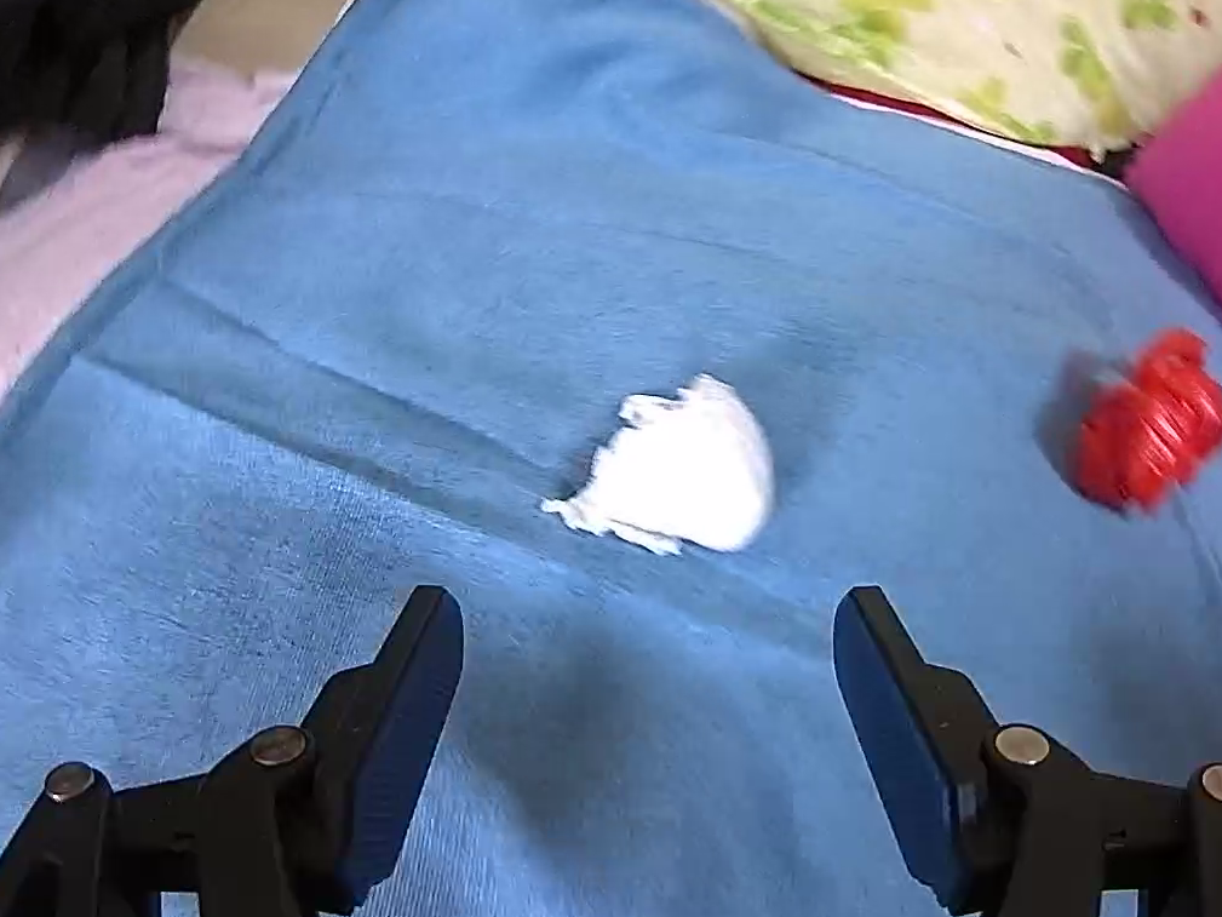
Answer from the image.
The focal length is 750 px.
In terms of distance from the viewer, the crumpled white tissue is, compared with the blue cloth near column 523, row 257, closer.
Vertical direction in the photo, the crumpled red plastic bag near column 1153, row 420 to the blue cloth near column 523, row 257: up.
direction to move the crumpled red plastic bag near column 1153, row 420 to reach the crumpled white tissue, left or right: left
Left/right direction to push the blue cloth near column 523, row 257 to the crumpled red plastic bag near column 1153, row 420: right.
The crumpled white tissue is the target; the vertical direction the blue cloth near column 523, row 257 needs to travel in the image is down.
